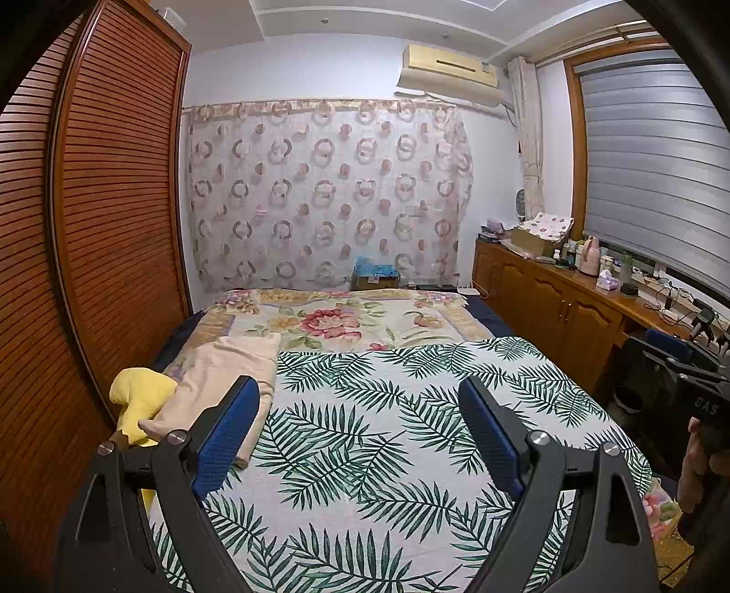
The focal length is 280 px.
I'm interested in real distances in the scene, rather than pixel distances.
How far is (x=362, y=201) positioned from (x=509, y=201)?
4.191 feet

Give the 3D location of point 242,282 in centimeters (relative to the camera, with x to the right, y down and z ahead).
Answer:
(-92.2, -20.7, 209.5)

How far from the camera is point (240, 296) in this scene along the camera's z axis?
1366 mm

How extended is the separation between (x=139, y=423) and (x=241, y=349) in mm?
215

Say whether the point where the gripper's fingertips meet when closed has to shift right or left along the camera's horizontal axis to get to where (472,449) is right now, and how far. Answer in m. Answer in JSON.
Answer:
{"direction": "right", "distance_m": 0.144}

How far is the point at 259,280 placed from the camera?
2.106 metres

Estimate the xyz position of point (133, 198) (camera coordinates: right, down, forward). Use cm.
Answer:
(-79.0, -38.6, 70.1)

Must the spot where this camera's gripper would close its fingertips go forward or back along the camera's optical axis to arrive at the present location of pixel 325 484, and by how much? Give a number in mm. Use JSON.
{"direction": "forward", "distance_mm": 139}

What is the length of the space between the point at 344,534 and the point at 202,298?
7.490ft

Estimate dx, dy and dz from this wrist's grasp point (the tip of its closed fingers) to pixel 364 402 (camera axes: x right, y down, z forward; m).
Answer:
(0.008, 0.102, 0.267)

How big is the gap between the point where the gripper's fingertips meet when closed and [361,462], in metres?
0.225

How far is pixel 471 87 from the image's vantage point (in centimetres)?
150.3

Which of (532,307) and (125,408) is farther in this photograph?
(532,307)

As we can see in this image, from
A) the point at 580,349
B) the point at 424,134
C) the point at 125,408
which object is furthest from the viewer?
the point at 424,134

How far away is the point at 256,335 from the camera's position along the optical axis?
1069 mm

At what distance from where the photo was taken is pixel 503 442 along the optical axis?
0.073m

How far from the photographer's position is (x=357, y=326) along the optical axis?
119.3cm

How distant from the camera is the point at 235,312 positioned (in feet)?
3.963

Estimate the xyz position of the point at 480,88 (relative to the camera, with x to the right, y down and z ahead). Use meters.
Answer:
(0.915, -1.658, 1.498)

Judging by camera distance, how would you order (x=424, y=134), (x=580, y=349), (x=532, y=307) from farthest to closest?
1. (x=424, y=134)
2. (x=532, y=307)
3. (x=580, y=349)

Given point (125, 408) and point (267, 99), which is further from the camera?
point (267, 99)

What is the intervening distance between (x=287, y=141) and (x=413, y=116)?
950 millimetres

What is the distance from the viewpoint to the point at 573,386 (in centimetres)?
39.2

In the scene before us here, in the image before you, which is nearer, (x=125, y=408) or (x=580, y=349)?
(x=125, y=408)

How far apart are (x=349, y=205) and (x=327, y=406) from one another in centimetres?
182.5

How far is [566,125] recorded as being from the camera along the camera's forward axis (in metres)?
1.268

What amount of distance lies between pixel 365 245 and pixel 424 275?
528 mm
